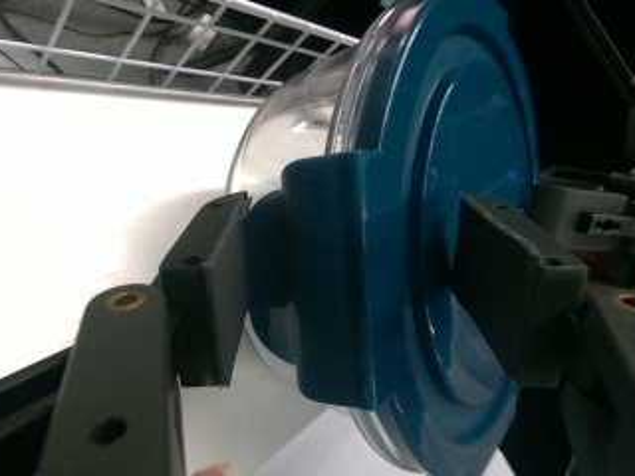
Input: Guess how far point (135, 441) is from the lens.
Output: ~5 cm
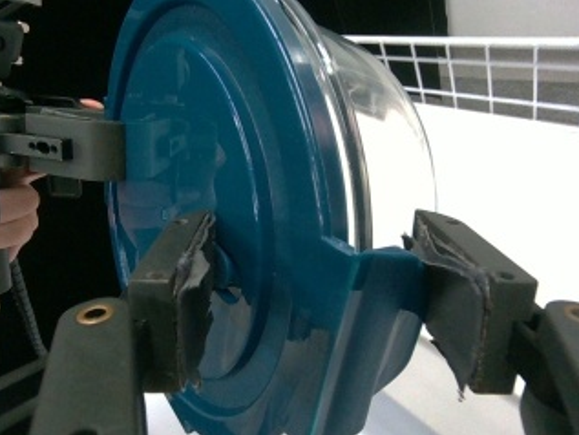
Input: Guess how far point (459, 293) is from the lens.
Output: ~7 cm
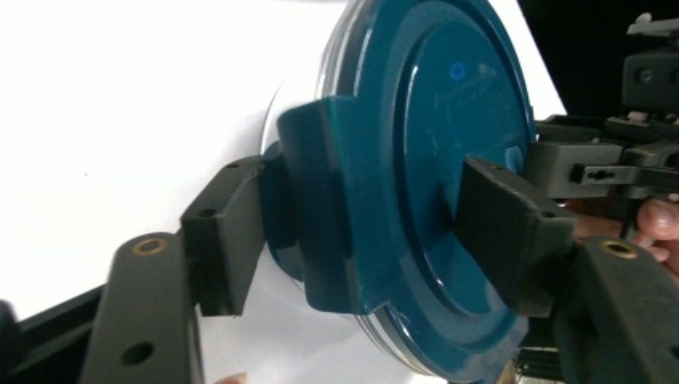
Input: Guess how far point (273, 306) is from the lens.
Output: ~14 cm
